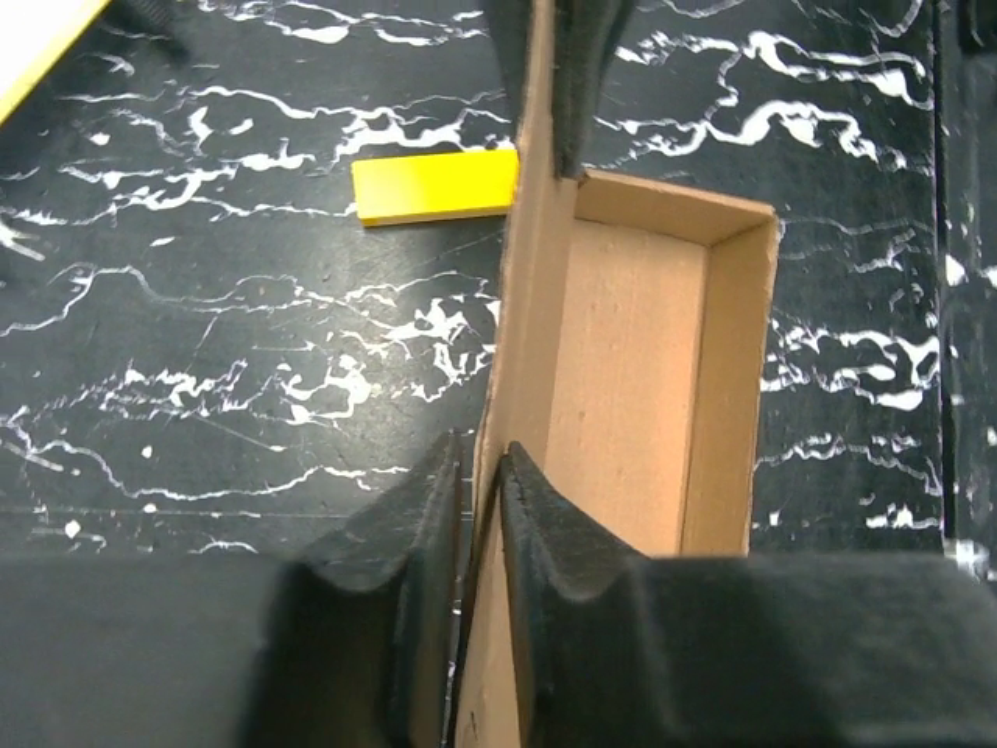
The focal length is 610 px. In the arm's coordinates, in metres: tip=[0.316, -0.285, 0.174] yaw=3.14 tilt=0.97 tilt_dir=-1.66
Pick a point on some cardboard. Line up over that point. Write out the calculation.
Cardboard: at (639, 279)
Where the gripper would land: (448, 444)
Error right in the image ~ 0.094 m
Error up in the image ~ 0.082 m
Image right, in the arm's axes = (cos(yaw), sin(yaw)) = (cos(3.14), sin(3.14)) = (-1.000, 0.002)
Image up, in the arm's axes = (-sin(yaw), cos(yaw)) = (-0.002, -1.000)
Move = error right * image right + error up * image up = 0.094 * (-1.000, 0.002) + 0.082 * (-0.002, -1.000) = (-0.094, -0.082) m
Target = tip + move = (0.316, -0.285) + (-0.094, -0.082) = (0.222, -0.367) m
Distance to move = sqrt((-0.094)**2 + (-0.082)**2) = 0.125 m
Already lined up (within 0.02 m)? 0.125 >= 0.02, so no
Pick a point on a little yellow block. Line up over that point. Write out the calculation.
Little yellow block: at (472, 183)
Where the gripper would land: (448, 444)
Error right in the image ~ 0.010 m
Error up in the image ~ 0.127 m
Image right, in the arm's axes = (cos(yaw), sin(yaw)) = (cos(3.14), sin(3.14)) = (-1.000, 0.002)
Image up, in the arm's axes = (-sin(yaw), cos(yaw)) = (-0.002, -1.000)
Move = error right * image right + error up * image up = 0.010 * (-1.000, 0.002) + 0.127 * (-0.002, -1.000) = (-0.010, -0.127) m
Target = tip + move = (0.316, -0.285) + (-0.010, -0.127) = (0.306, -0.412) m
Distance to move = sqrt((-0.010)**2 + (-0.127)**2) = 0.127 m
Already lined up (within 0.02 m)? 0.127 >= 0.02, so no
